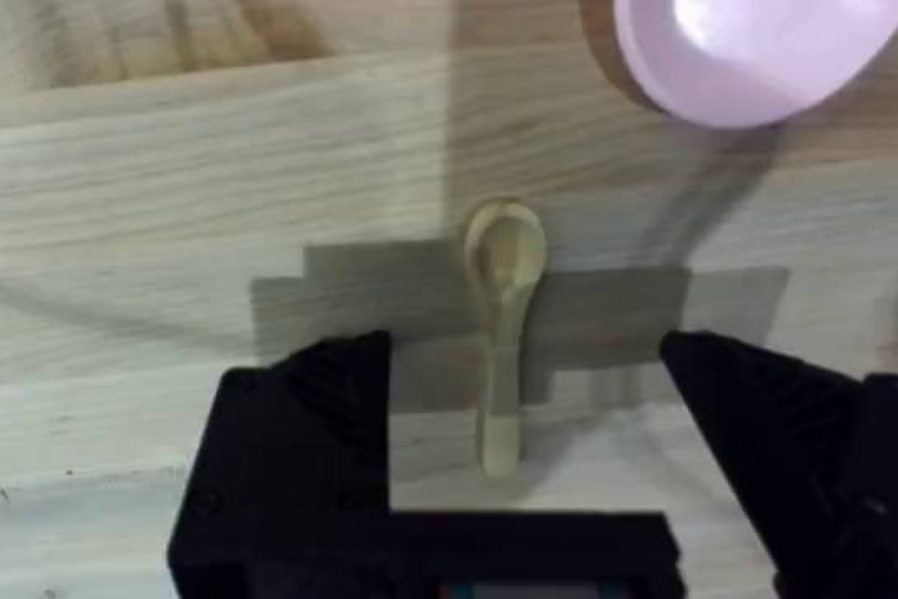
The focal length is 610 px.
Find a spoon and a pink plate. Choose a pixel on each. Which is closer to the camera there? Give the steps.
Spoon: pixel (504, 247), depth ≈ 19.1 cm
Pink plate: pixel (737, 60), depth ≈ 16.3 cm
Depths: 16.3 < 19.1
Answer: pink plate
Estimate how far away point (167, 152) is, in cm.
17.1
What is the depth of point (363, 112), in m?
0.170
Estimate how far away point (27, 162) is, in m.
0.170
